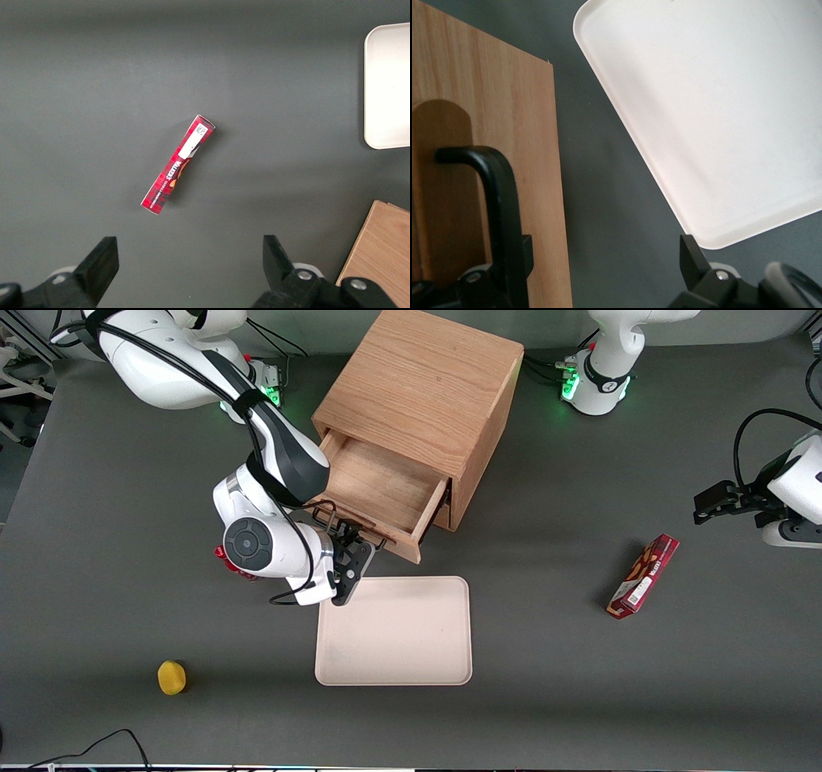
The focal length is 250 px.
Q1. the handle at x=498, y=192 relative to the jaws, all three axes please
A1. 3.9 cm left, then 4.4 cm up, then 5.0 cm back

